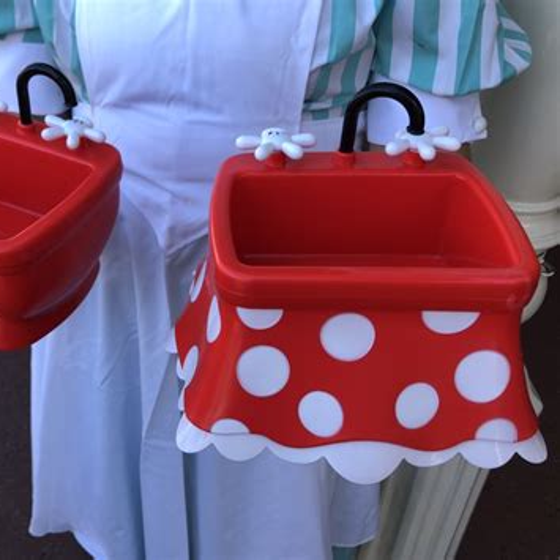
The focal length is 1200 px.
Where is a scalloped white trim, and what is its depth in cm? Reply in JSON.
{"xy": [358, 451], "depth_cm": 82.6}
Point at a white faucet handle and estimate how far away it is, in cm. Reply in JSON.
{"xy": [276, 144], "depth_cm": 85.0}
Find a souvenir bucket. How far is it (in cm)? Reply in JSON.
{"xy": [360, 313], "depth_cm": 77.9}
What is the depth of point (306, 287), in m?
0.76
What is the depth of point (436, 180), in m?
0.86
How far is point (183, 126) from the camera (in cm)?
95.8
